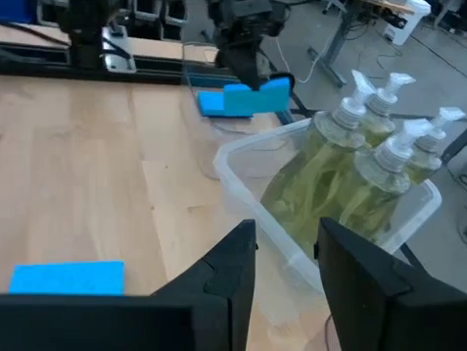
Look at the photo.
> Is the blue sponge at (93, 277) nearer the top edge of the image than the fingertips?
No
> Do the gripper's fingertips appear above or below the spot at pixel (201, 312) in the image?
Above
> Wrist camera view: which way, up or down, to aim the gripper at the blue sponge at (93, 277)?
Down
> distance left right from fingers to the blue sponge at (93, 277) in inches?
7.1 inches to the left
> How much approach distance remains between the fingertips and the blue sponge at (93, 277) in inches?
About 7.0 inches
